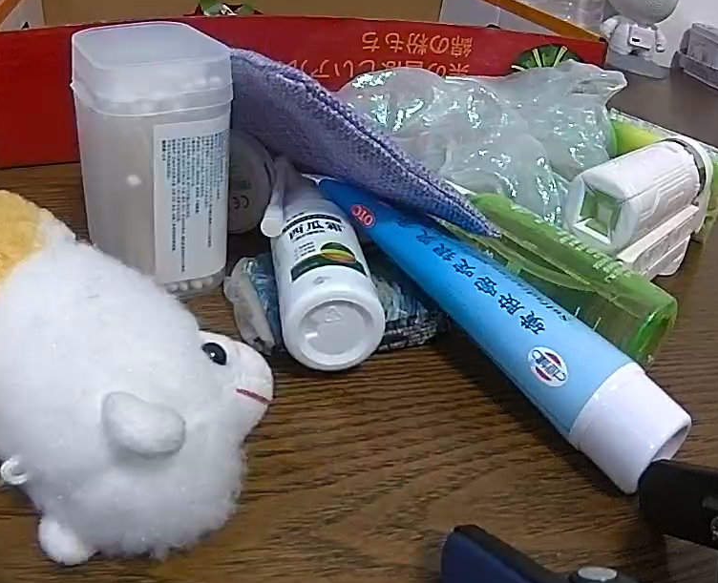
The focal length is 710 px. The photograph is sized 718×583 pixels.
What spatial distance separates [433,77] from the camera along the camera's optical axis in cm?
30.4

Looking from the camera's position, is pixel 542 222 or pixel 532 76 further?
pixel 532 76

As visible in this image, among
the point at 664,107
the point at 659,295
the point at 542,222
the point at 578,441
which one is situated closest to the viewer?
the point at 578,441

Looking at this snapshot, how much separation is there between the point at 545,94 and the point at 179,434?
257mm

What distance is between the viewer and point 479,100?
0.996ft

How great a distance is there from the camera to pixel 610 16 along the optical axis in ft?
2.28

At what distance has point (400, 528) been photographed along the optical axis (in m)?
0.16

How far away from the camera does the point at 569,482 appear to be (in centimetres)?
18.5

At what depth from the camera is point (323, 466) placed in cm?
17.9

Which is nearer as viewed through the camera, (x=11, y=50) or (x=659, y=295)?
(x=659, y=295)

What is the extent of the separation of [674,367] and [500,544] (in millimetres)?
142

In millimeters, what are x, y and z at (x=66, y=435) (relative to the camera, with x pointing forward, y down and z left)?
(124, 27, 55)

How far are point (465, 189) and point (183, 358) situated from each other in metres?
0.17

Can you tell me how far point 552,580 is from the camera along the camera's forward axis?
106 mm

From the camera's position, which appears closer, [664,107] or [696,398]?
[696,398]

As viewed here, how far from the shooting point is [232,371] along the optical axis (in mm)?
155

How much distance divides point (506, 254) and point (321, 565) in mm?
134

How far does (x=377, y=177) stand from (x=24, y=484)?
0.13 m

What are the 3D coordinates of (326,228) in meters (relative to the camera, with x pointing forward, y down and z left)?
(0.216, -0.019, 0.010)

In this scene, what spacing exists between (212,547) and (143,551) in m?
0.02

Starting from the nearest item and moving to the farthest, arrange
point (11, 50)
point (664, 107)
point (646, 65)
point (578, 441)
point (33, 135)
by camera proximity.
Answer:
point (578, 441), point (11, 50), point (33, 135), point (664, 107), point (646, 65)

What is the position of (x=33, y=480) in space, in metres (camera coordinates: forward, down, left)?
(0.129, 0.038, 0.065)

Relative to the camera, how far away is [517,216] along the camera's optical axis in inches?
9.70
